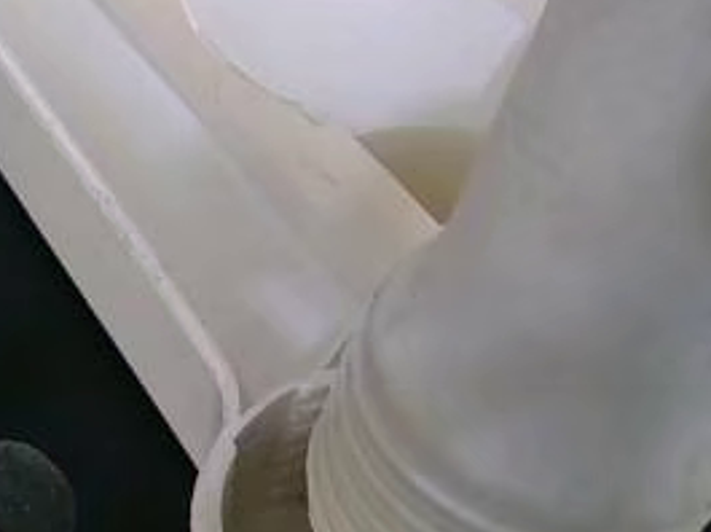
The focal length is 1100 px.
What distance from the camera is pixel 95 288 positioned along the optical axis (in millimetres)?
217

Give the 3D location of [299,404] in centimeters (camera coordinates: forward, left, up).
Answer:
(15.2, 0.8, -1.9)

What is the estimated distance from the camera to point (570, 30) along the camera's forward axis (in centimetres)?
9.3

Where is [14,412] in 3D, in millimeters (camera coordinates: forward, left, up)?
(206, 66, -28)

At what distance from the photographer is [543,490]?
0.383 feet

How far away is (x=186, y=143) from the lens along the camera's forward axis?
265 mm

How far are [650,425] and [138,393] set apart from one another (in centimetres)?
12.4

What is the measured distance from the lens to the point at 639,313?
0.10 meters

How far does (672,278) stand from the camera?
9.8cm

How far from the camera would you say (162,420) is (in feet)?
0.68

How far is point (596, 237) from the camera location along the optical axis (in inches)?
3.86

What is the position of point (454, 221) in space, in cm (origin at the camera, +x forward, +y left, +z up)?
(11.4, -1.0, 0.4)

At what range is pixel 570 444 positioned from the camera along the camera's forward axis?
4.48 inches

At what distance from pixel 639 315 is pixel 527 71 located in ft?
0.08
